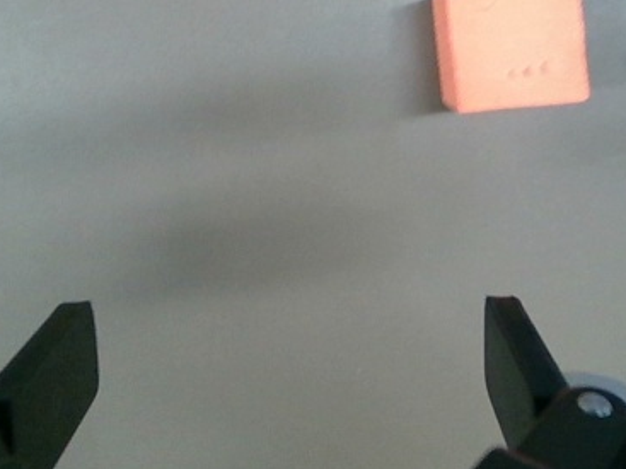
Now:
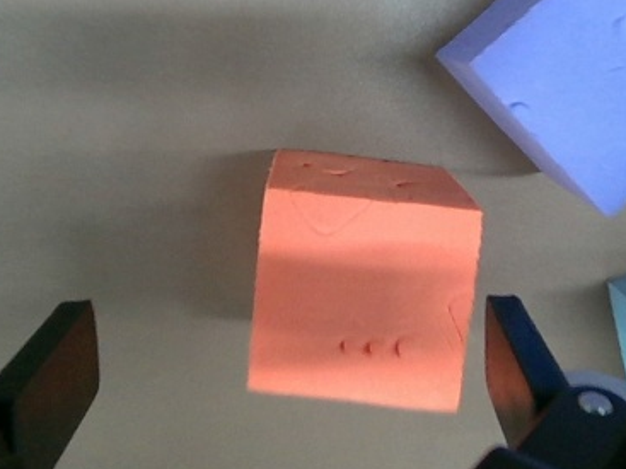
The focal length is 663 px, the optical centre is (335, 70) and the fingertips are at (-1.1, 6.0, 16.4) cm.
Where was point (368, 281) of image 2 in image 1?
[517, 31]
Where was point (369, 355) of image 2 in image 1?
[528, 75]
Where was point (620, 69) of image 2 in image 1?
out of view
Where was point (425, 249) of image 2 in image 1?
[547, 5]
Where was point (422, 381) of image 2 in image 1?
[564, 84]
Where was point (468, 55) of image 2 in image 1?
out of view
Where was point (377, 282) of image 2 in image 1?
[523, 31]
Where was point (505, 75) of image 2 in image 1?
out of view
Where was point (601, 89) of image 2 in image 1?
out of view
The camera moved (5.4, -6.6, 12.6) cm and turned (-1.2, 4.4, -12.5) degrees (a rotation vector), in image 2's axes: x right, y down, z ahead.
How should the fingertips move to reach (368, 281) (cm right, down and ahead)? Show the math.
Same point in image 1: (517, 31)
Lens distortion: small
Without the rotation = (517, 31) rotated by (1.2, -4.4, 12.5) degrees = (469, 52)
Disparity in y = 52 - 281 = -229 px
Pixels from centre = 52 - 70 = -18 px
Depth = (focal length * move down - pixels from centre * move ahead) / disparity = (663 * (-6.6) - (-18) * 12.6) / (-229) = (-4375.8 - (-226.8)) / (-229) = -4149 / (-229) = 18.1 cm
Right of the camera = (x - centre x) * depth / focal length = (368 - 335) * 18.1 / 663 = 0.9 cm
Down from the camera = (y - centre y) * depth / focal length = (281 - 70) * 18.1 / 663 = 5.8 cm
Offset = (right, down, depth) - fingertips = (0.9, 5.8, 18.1) - (-1.1, 6.0, 16.4) = (2.0, -0.2, 1.7) cm
Is that point where the fingertips would close? no
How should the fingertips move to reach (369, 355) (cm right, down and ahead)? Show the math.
Same point in image 1: (528, 75)
Lens distortion: small
Without the rotation = (528, 75) rotated by (1.2, -4.4, 12.5) degrees = (470, 97)
Disparity in y = 97 - 355 = -258 px
Pixels from centre = 97 - 70 = 27 px
Depth = (focal length * move down - pixels from centre * move ahead) / disparity = (663 * (-6.6) - 27 * 12.6) / (-258) = (-4375.8 - 340.2) / (-258) = -4716 / (-258) = 18.3 cm
Right of the camera = (x - centre x) * depth / focal length = (369 - 335) * 18.3 / 663 = 0.9 cm
Down from the camera = (y - centre y) * depth / focal length = (355 - 70) * 18.3 / 663 = 7.9 cm
Offset = (right, down, depth) - fingertips = (0.9, 7.9, 18.3) - (-1.1, 6.0, 16.4) = (2.0, 1.9, 1.9) cm
Is that point where the fingertips would close? no
